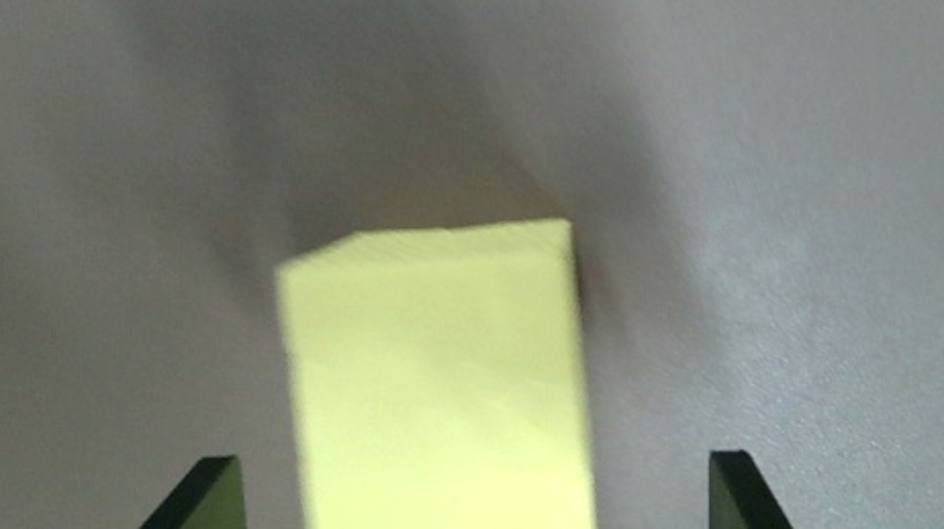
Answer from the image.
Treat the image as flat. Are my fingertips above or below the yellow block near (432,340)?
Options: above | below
below
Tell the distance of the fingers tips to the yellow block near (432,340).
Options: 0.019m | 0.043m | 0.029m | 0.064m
0.029m
